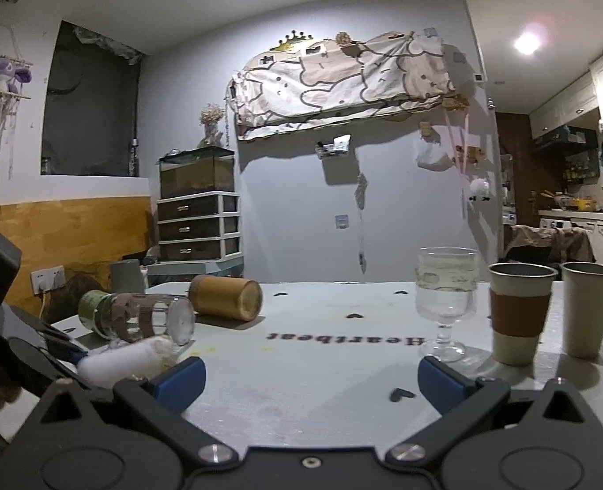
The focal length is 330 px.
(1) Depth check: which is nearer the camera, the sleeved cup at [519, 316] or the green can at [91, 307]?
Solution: the sleeved cup
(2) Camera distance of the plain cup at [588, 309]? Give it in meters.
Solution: 0.254 meters
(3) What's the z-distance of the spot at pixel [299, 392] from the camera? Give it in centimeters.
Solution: 29.6 centimeters
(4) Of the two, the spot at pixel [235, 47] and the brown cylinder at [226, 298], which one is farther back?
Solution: the spot at pixel [235, 47]
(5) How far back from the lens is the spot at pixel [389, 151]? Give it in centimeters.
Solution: 128.0 centimeters
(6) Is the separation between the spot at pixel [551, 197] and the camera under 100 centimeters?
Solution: no
